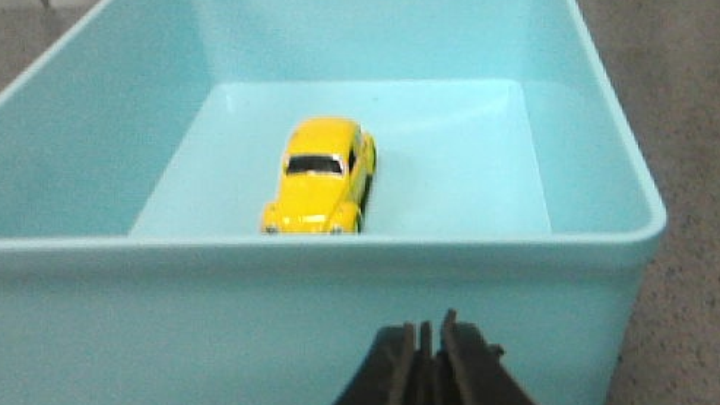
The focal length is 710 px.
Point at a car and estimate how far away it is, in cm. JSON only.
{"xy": [329, 161], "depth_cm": 35.8}
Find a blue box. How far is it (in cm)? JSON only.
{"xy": [130, 315], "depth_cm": 22.1}
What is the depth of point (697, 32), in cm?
58.0
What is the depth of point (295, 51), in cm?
49.9
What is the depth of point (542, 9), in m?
0.42
